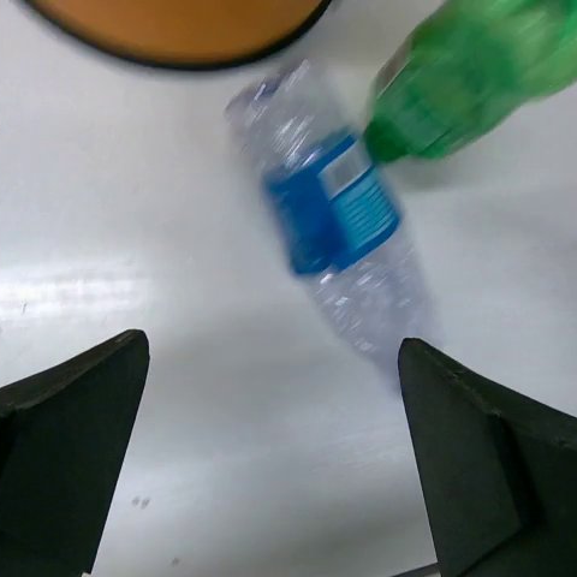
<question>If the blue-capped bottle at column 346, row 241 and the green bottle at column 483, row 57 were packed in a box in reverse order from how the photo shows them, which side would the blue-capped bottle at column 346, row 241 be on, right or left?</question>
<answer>Right</answer>
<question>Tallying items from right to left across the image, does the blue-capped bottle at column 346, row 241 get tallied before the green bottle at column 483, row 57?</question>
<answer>No</answer>
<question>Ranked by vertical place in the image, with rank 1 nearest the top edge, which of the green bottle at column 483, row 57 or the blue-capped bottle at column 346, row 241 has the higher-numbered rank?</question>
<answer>The blue-capped bottle</answer>
